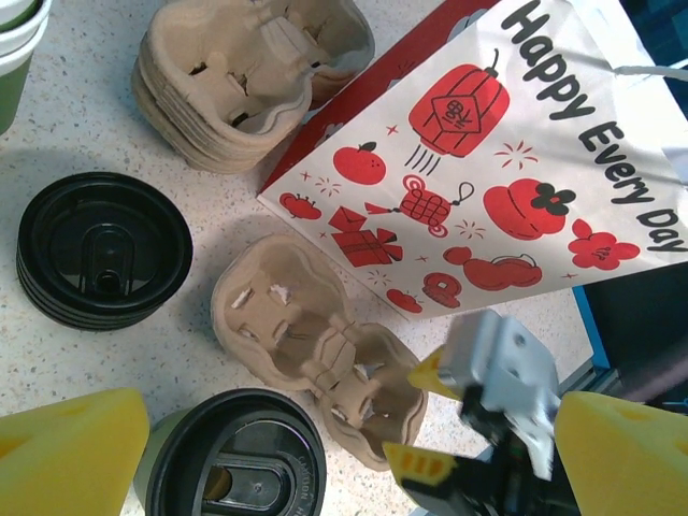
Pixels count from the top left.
Prompt: What depth does the camera see the spot at 626,349 at?
Response: 710 millimetres

Prompt: Say the depth of the two-cup pulp carrier at pixel 313,344.
Response: 326 millimetres

Prompt: Give the 3D distance separating the two-cup pulp carrier at pixel 313,344 and the spot at 493,196.
Response: 171 millimetres

Prompt: Distance of the spot at 285,447 from the lens?
Response: 206 millimetres

Prompt: ok so the spot at 493,196 and the spot at 479,86, which one is further away from the camera in this shot
Response: the spot at 493,196

Prompt: Report the depth value at the spot at 272,27.
Response: 308 millimetres

